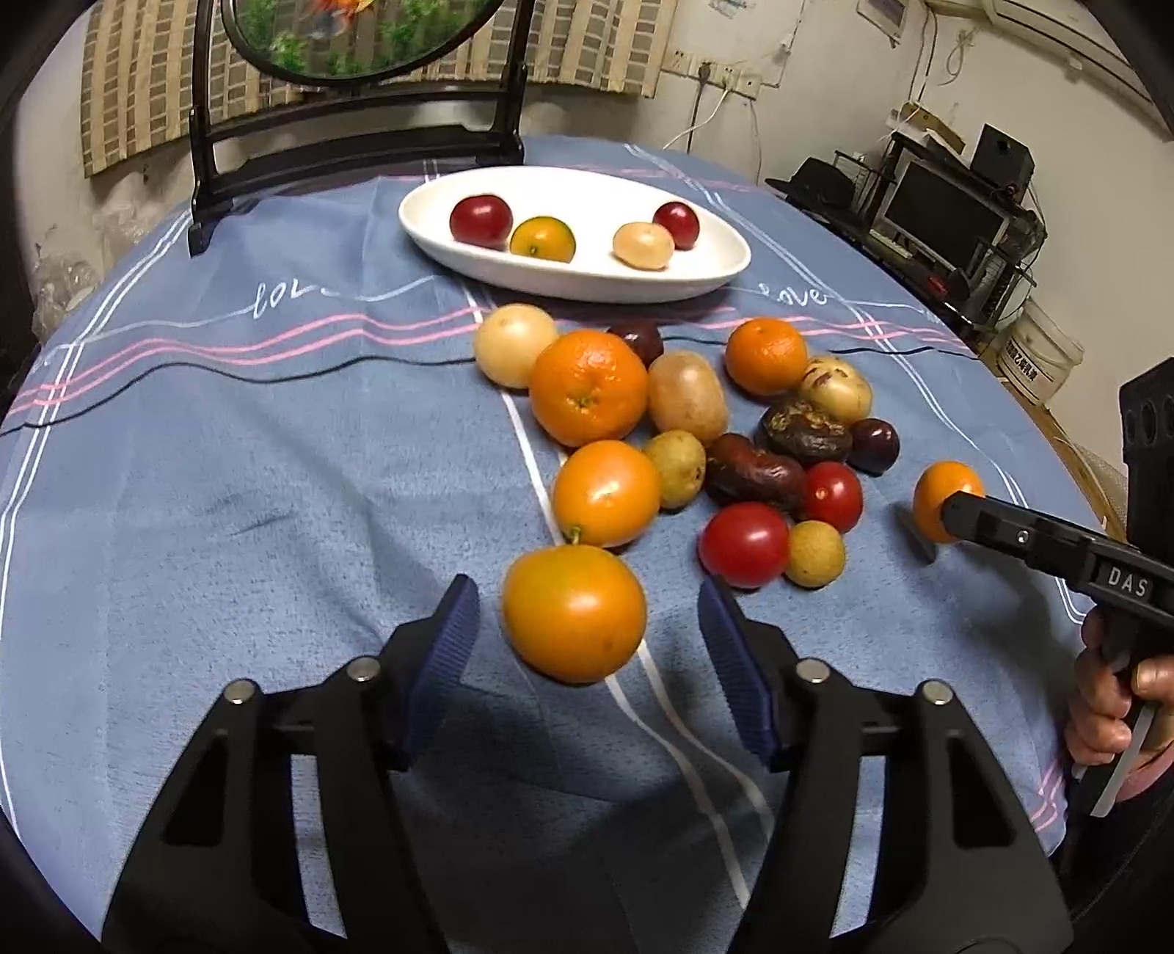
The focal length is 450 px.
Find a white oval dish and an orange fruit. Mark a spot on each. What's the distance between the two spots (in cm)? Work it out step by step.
White oval dish: pixel (573, 290), depth ~ 22.3 cm
Orange fruit: pixel (574, 613), depth ~ 10.6 cm
Difference across the image ~ 12.7 cm
Depth difference = 22.3 - 10.6 = 11.7 cm
Straight-line distance = sqrt(difference across the image**2 + depth difference**2) = sqrt(12.7**2 + 11.7**2) = 17.3 cm
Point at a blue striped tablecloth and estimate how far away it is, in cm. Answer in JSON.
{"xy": [257, 478], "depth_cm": 13.2}
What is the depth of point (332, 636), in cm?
11.1
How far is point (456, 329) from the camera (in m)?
0.218
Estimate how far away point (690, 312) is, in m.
0.271
